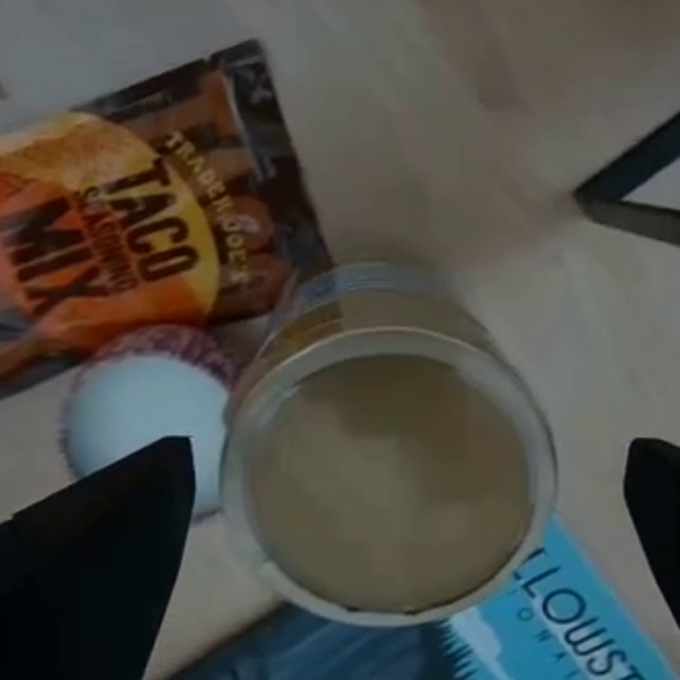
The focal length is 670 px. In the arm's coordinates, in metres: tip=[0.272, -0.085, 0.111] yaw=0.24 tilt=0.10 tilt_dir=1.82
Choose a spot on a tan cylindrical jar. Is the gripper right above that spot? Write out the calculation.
Tan cylindrical jar: pixel (385, 440)
Spot straight below the gripper: (411, 449)
Gap right in the image ≈ -0.005 m
Gap up in the image ≈ 0.002 m
Image right, in the arm's axes = (cos(yaw), sin(yaw)) = (cos(0.24), sin(0.24)) = (0.971, 0.238)
Image up, in the arm's axes = (-sin(yaw), cos(yaw)) = (-0.238, 0.971)
Move = gap right × image right + gap up × image up = -0.005 × (0.971, 0.238) + 0.002 × (-0.238, 0.971) = (-0.005, 0.001) m
Goal = tip + move = (0.272, -0.085) + (-0.005, 0.001) = (0.267, -0.084) m
Length of the move = √((-0.005)² + 0.001²) = 0.005 m
Lined up (within 0.02 m)? 0.005 < 0.02, so yes
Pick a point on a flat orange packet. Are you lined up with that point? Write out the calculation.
Flat orange packet: pixel (87, 214)
Spot straight below the gripper: (411, 449)
Gap right in the image ≈ -0.089 m
Gap up in the image ≈ 0.035 m
Image right, in the arm's axes = (cos(yaw), sin(yaw)) = (cos(0.24), sin(0.24)) = (0.971, 0.238)
Image up, in the arm's axes = (-sin(yaw), cos(yaw)) = (-0.238, 0.971)
Move = gap right × image right + gap up × image up = -0.089 × (0.971, 0.238) + 0.035 × (-0.238, 0.971) = (-0.095, 0.013) m
Goal = tip + move = (0.272, -0.085) + (-0.095, 0.013) = (0.177, -0.072) m
Length of the move = √((-0.095)² + 0.013²) = 0.096 m
Lined up (within 0.02 m)? 0.096 ≥ 0.02, so no
